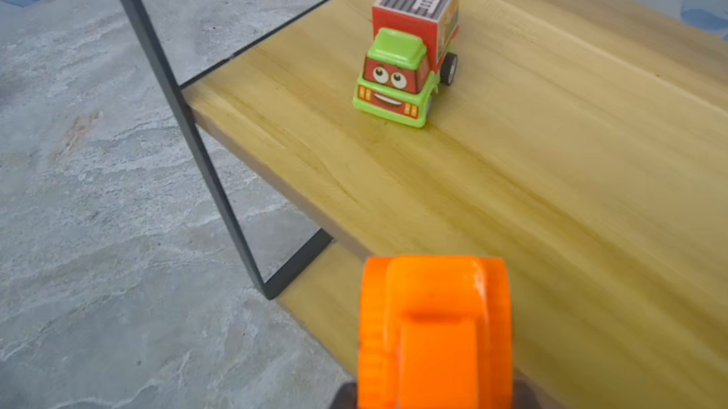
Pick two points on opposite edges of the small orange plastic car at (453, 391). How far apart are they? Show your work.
Real size ≈ 2.7 cm
Endpoints: (358, 391), (511, 391)
Size in pixels = 511 - 358 = 153 px
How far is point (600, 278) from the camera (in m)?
0.150
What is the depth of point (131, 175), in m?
0.374
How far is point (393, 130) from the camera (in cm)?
18.4
